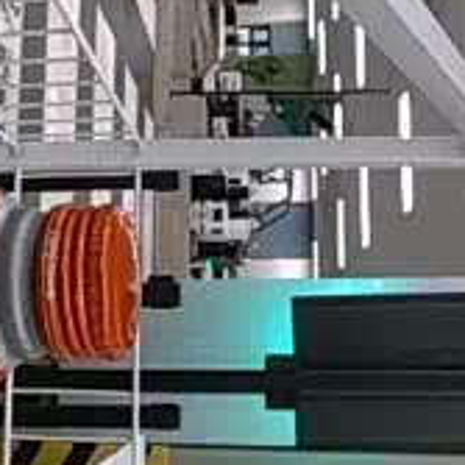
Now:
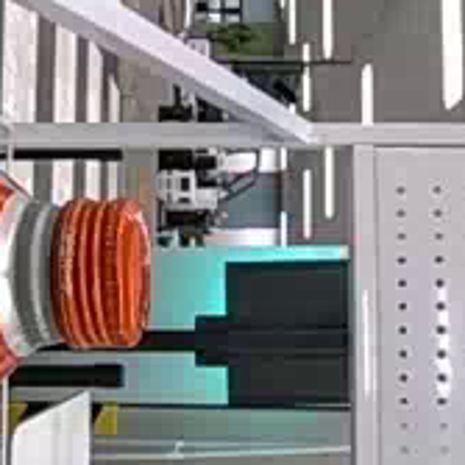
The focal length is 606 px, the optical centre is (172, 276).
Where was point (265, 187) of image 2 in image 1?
[297, 217]
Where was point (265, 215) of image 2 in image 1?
[297, 246]
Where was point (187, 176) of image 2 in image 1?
[220, 207]
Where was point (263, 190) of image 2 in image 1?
[294, 220]
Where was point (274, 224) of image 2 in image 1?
[306, 254]
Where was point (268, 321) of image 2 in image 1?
[343, 360]
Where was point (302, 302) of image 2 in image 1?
[379, 339]
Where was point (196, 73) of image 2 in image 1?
[444, 59]
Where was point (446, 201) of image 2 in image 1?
out of view
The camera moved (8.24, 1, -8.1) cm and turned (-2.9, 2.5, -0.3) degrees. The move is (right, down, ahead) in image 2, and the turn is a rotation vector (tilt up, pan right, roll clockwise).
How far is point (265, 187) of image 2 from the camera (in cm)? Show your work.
Match in image 1: (297, 217)
Lens distortion: small
With the camera's turn undone = (297, 217) rotated by (2.9, -2.5, 0.3) degrees = (271, 187)
Parallax in x = 271 - 265 = 6 px, too small to triangulate
Depth by eye ≈ 835.0 cm
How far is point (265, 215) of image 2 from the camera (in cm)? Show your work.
Match in image 1: (297, 246)
Lens distortion: small
With the camera's turn undone = (297, 246) rotated by (2.9, -2.5, 0.3) degrees = (270, 216)
Parallax in x = 270 - 265 = 5 px, too small to triangulate
Depth by eye ≈ 834.2 cm
